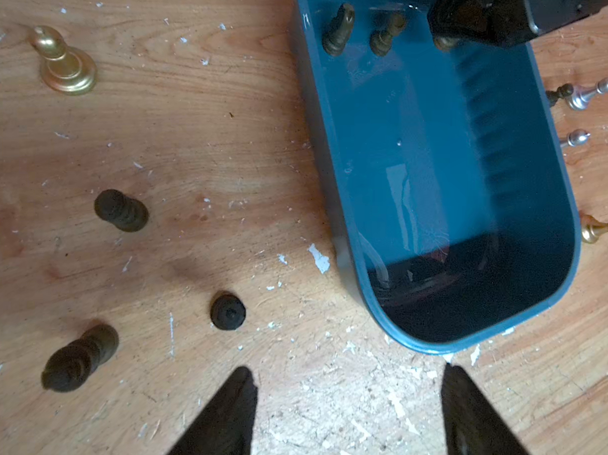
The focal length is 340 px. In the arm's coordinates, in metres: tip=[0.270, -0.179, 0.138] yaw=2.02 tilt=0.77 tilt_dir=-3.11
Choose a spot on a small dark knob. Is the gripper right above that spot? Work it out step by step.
Small dark knob: pixel (120, 209)
Where the gripper would land: (270, 324)
Gap right in the image ≈ -0.076 m
Gap up in the image ≈ 0.056 m
Image right, in the arm's axes = (cos(yaw), sin(yaw)) = (cos(2.02), sin(2.02)) = (-0.434, 0.901)
Image up, in the arm's axes = (-sin(yaw), cos(yaw)) = (-0.901, -0.434)
Move = gap right × image right + gap up × image up = -0.076 × (-0.434, 0.901) + 0.056 × (-0.901, -0.434) = (-0.017, -0.093) m
Target = tip + move = (0.270, -0.179) + (-0.017, -0.093) = (0.253, -0.272) m
Length of the move = √((-0.017)² + (-0.093)²) = 0.095 m
Lined up (within 0.02 m)? 0.095 ≥ 0.02, so no
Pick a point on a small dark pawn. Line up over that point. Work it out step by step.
Small dark pawn: pixel (74, 362)
Where the gripper would land: (270, 324)
Gap right in the image ≈ -0.085 m
Gap up in the image ≈ -0.003 m
Image right, in the arm's axes = (cos(yaw), sin(yaw)) = (cos(2.02), sin(2.02)) = (-0.434, 0.901)
Image up, in the arm's axes = (-sin(yaw), cos(yaw)) = (-0.901, -0.434)
Move = gap right × image right + gap up × image up = -0.085 × (-0.434, 0.901) + (-0.003) × (-0.901, -0.434) = (0.040, -0.075) m
Target = tip + move = (0.270, -0.179) + (0.040, -0.075) = (0.310, -0.254) m
Length of the move = √(0.040² + (-0.075)²) = 0.085 m
Lined up to begin with (within 0.02 m)? 0.085 ≥ 0.02, so no
